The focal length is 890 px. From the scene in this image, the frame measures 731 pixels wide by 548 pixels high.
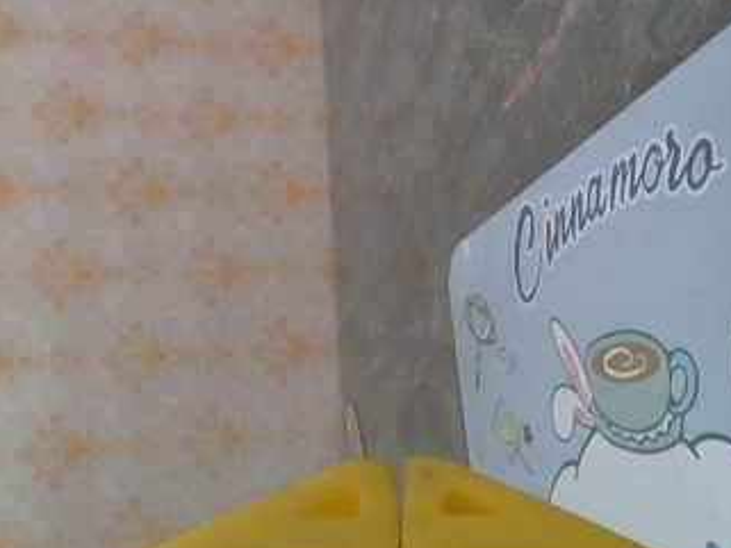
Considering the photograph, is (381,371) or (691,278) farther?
(381,371)

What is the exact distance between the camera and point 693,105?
147 millimetres

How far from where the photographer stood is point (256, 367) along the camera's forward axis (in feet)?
2.595

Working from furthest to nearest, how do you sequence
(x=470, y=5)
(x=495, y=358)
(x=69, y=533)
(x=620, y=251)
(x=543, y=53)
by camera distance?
(x=69, y=533)
(x=470, y=5)
(x=543, y=53)
(x=495, y=358)
(x=620, y=251)

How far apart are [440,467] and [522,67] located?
12.60 inches

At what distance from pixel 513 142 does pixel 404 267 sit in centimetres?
17.7

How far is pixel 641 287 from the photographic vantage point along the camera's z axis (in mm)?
166

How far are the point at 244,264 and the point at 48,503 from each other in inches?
9.64

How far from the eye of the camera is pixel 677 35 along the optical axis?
10.71 inches

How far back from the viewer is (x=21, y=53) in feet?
2.548

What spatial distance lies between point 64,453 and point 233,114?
0.321 meters

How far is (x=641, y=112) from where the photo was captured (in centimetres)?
16.3

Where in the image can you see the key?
[351, 428]

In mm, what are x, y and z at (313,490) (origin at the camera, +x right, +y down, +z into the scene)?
(-5, 20, 86)

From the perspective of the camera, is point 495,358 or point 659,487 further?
point 495,358

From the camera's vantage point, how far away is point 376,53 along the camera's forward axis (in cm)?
60.5

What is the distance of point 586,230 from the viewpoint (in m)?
0.186

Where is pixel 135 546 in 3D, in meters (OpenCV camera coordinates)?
(-0.173, 0.204, 0.708)
